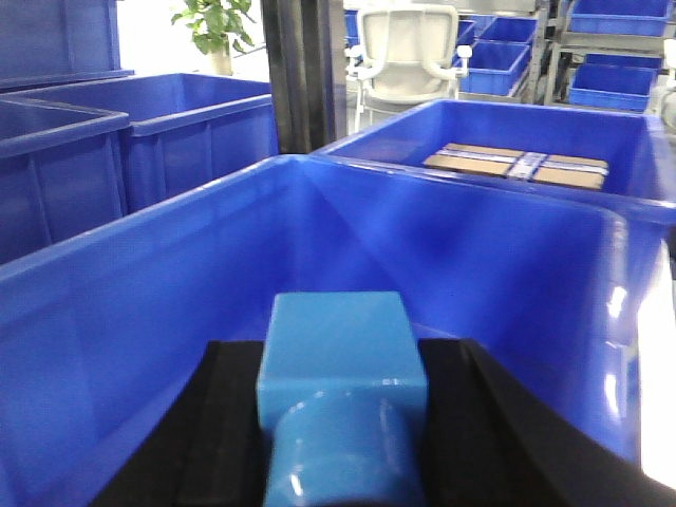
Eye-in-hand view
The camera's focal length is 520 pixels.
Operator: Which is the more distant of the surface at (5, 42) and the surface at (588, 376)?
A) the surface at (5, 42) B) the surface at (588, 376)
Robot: A
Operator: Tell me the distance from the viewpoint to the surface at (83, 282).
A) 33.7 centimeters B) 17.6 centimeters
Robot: A
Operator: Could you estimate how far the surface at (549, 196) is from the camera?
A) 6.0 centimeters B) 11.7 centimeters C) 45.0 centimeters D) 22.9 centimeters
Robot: C
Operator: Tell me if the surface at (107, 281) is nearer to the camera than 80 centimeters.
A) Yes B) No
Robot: A
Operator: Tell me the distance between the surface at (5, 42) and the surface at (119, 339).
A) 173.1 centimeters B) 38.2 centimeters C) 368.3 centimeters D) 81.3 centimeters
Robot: D
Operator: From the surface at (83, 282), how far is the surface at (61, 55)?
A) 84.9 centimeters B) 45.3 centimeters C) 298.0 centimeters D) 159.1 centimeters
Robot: A
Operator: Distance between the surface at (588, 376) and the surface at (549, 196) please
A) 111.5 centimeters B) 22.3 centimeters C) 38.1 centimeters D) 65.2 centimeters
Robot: B
